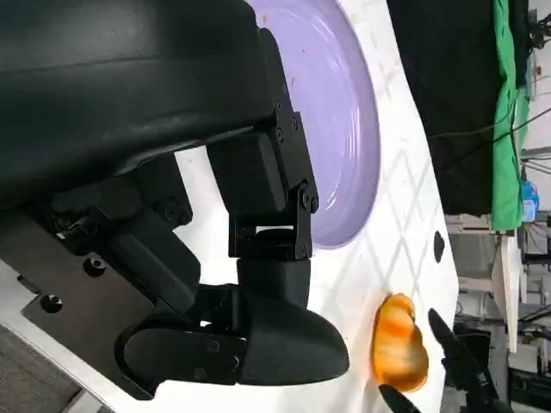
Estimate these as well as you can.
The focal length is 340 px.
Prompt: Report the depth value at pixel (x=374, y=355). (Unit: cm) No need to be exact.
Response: Depth: 38 centimetres.

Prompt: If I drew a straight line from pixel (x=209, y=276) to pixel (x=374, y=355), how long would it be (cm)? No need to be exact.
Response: 26 centimetres or so.

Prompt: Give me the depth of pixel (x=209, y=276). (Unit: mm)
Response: 201 millimetres or so.

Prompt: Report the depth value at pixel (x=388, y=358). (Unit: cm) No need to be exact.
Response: 37 centimetres, roughly.

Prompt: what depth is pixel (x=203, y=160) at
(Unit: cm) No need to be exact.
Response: Its depth is about 20 centimetres.

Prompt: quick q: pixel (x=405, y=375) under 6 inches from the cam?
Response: No

